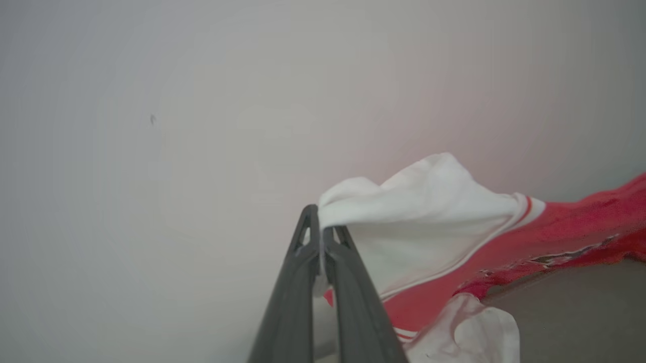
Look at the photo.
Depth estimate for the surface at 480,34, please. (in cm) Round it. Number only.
33
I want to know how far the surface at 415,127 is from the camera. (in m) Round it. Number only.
0.33
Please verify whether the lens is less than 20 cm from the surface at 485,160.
No
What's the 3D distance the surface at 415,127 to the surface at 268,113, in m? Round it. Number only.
0.19
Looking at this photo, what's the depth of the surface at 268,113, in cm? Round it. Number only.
30
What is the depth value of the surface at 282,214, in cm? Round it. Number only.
34
